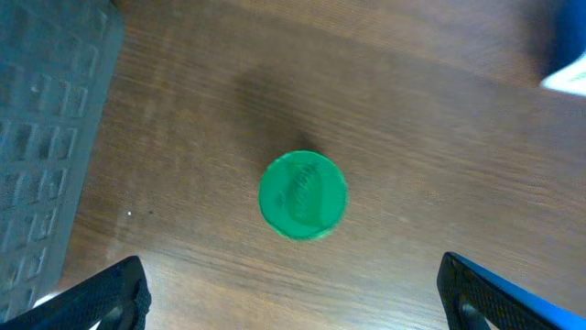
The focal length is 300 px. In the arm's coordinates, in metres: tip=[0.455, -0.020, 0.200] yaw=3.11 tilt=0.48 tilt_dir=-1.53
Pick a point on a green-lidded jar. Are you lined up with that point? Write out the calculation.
Green-lidded jar: pixel (302, 191)
Where the gripper would land: (298, 215)
Error right in the image ≈ 0.002 m
Error up in the image ≈ 0.018 m
Image right, in the arm's axes = (cos(yaw), sin(yaw)) = (cos(3.11), sin(3.11)) = (-1.000, 0.032)
Image up, in the arm's axes = (-sin(yaw), cos(yaw)) = (-0.032, -1.000)
Move = error right × image right + error up × image up = 0.002 × (-1.000, 0.032) + 0.018 × (-0.032, -1.000) = (-0.003, -0.018) m
Target = tip + move = (0.455, -0.020) + (-0.003, -0.018) = (0.452, -0.038) m
Distance to move = √((-0.003)² + (-0.018)²) = 0.018 m
Lined up (within 0.02 m)? 0.018 < 0.02, so yes
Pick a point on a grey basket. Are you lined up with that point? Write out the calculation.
Grey basket: pixel (59, 33)
Where the gripper would land: (298, 215)
Error right in the image ≈ -0.177 m
Error up in the image ≈ 0.131 m
Image right, in the arm's axes = (cos(yaw), sin(yaw)) = (cos(3.11), sin(3.11)) = (-1.000, 0.032)
Image up, in the arm's axes = (-sin(yaw), cos(yaw)) = (-0.032, -1.000)
Move = error right × image right + error up × image up = -0.177 × (-1.000, 0.032) + 0.131 × (-0.032, -1.000) = (0.173, -0.137) m
Target = tip + move = (0.455, -0.020) + (0.173, -0.137) = (0.628, -0.157) m
Distance to move = √(0.173² + (-0.137)²) = 0.221 m
Lined up (within 0.02 m)? 0.221 ≥ 0.02, so no
